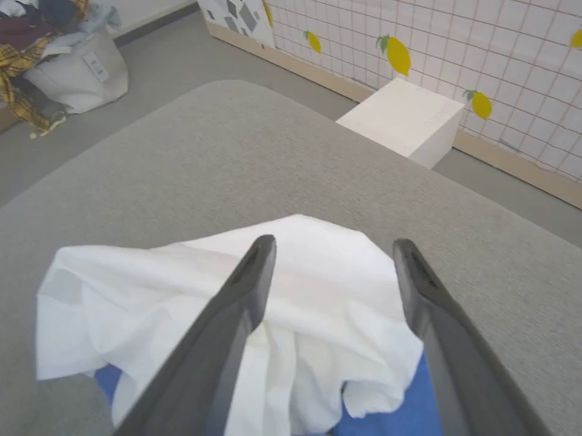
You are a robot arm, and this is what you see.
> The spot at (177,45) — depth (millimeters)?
1594 mm.
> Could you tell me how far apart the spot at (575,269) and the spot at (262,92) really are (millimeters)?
477 mm.
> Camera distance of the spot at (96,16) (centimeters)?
120.2 cm.
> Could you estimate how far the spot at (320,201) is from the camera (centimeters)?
32.5 cm.
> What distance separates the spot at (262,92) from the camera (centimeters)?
50.5 cm.
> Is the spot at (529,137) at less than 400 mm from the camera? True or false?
False.
